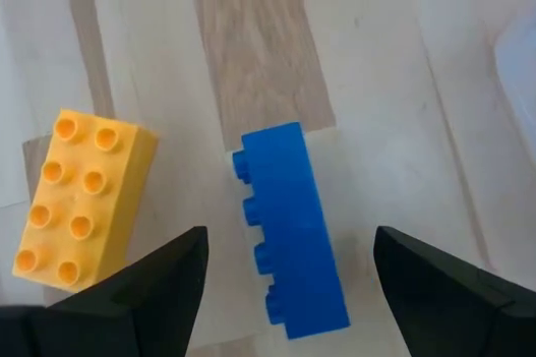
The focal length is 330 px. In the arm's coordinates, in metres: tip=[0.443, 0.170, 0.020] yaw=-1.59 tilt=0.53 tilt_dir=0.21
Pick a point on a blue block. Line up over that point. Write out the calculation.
Blue block: at (292, 244)
Going straight down, the gripper lands at: (294, 241)
Error right in the image ≈ 0.000 m
Error up in the image ≈ -0.001 m
Image right, in the arm's axes = (cos(yaw), sin(yaw)) = (cos(-1.59), sin(-1.59)) = (-0.019, -1.000)
Image up, in the arm's axes = (-sin(yaw), cos(yaw)) = (1.000, -0.019)
Move = error right · image right + error up · image up = 0.000 · (-0.019, -1.000) + (-0.001) · (1.000, -0.019) = (-0.001, 0.000) m
Goal = tip + move = (0.443, 0.170) + (-0.001, 0.000) = (0.442, 0.170) m
Length of the move = √((-0.001)² + 0.000²) = 0.001 m
Already lined up (within 0.02 m)? 0.001 < 0.02, so yes
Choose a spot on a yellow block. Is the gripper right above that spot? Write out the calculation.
Yellow block: at (82, 198)
Going straight down, the gripper lands at: (294, 241)
Error right in the image ≈ -0.074 m
Error up in the image ≈ 0.014 m
Image right, in the arm's axes = (cos(yaw), sin(yaw)) = (cos(-1.59), sin(-1.59)) = (-0.019, -1.000)
Image up, in the arm's axes = (-sin(yaw), cos(yaw)) = (1.000, -0.019)
Move = error right · image right + error up · image up = -0.074 · (-0.019, -1.000) + 0.014 · (1.000, -0.019) = (0.015, 0.074) m
Goal = tip + move = (0.443, 0.170) + (0.015, 0.074) = (0.458, 0.244) m
Length of the move = √(0.015² + 0.074²) = 0.076 m
Lined up (within 0.02 m)? 0.076 ≥ 0.02, so no
